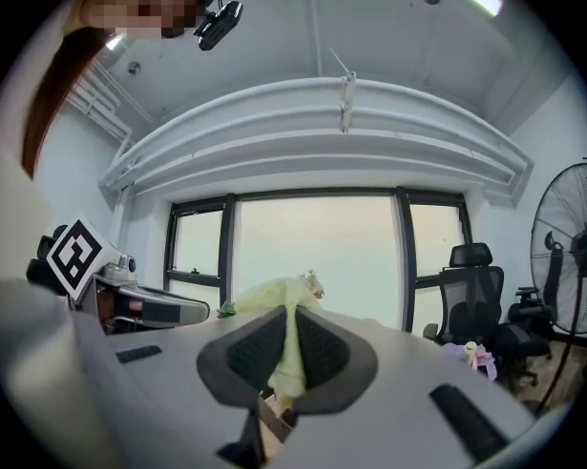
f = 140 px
Guess how far the yellow fabric @ <269, 295> is from the lens. (Unit: m)
About 0.12 meters.
Depth to the point at <238, 227>, please. (Unit: m)
About 1.42 meters.
What's the z-distance of the point at <255, 247> from the camera? (Unit: m)
About 1.37 meters.
What's the z-distance of the point at <280, 244> from the camera? (Unit: m)
About 1.34 meters.
Is the camera more than 2.1 meters away from the point at <291, 256>?
No.
What depth does the camera see the point at <386, 220> at? (Unit: m)
About 1.24 meters.
Calculate the distance from the yellow fabric @ <269, 295> to the point at <291, 256>. (Unit: m)
About 1.19 meters.
